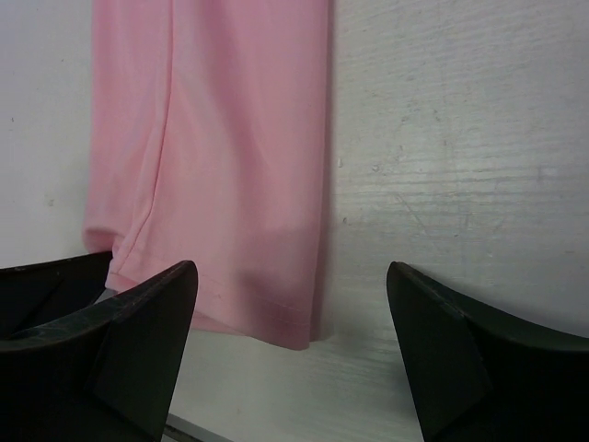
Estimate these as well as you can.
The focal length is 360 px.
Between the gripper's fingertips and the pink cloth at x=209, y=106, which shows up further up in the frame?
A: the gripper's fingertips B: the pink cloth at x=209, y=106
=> B
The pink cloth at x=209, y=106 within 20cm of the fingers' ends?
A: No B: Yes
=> B
